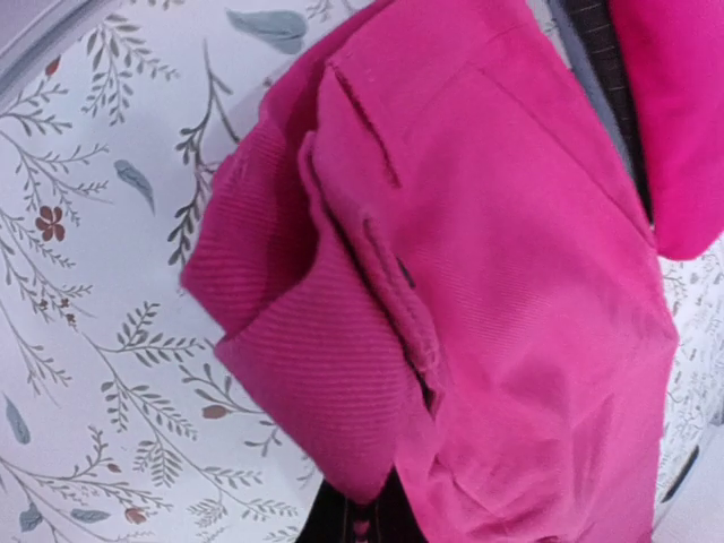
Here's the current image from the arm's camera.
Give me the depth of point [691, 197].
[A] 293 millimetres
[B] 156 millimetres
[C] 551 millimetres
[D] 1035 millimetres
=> B
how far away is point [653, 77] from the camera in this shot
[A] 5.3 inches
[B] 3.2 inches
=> A
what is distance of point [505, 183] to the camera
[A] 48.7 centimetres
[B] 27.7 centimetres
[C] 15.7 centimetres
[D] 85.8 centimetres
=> C
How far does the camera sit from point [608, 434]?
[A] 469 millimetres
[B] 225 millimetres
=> B
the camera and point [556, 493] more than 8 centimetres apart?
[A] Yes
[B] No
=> A
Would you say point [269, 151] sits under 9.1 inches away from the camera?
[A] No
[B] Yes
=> B
